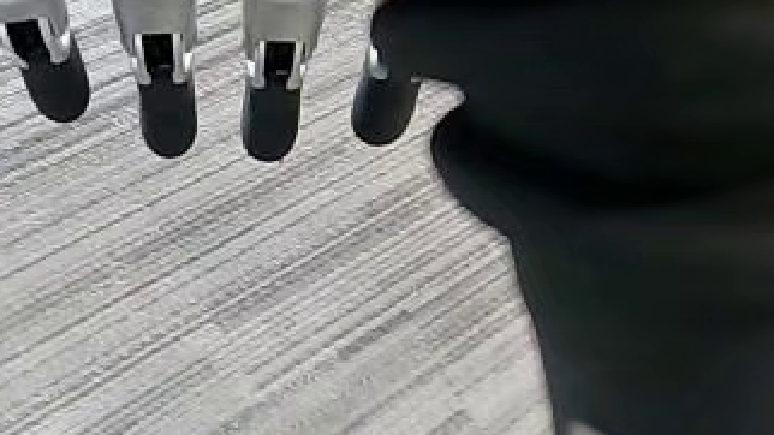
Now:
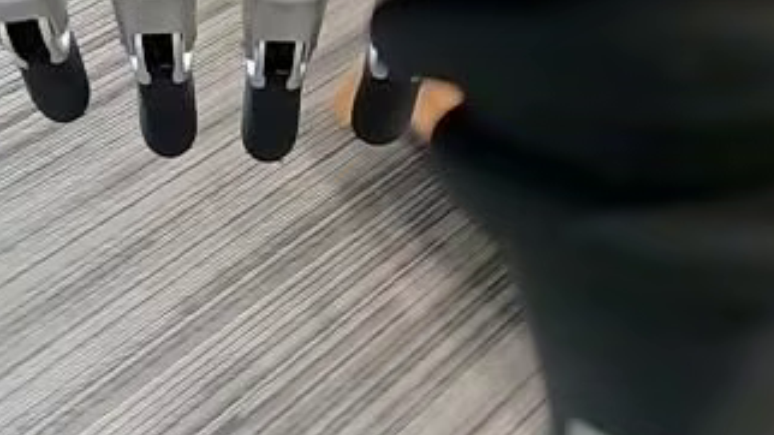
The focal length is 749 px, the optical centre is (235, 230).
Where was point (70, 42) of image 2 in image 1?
on the gripper
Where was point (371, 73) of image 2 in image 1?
on the gripper
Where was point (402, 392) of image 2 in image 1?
hidden
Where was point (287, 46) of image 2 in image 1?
on the gripper
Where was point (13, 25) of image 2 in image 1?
on the gripper
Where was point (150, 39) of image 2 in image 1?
on the gripper
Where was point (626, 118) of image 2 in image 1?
on the gripper
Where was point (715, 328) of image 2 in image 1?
on the gripper
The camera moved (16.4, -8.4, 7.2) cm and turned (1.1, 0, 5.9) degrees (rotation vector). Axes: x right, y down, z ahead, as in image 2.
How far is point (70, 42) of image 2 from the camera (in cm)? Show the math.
Same point in image 1: it moves with the camera, so can't triangulate
Estimated depth ≈ 15.7 cm
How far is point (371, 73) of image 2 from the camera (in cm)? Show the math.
Same point in image 1: it moves with the camera, so can't triangulate
Estimated depth ≈ 15.9 cm
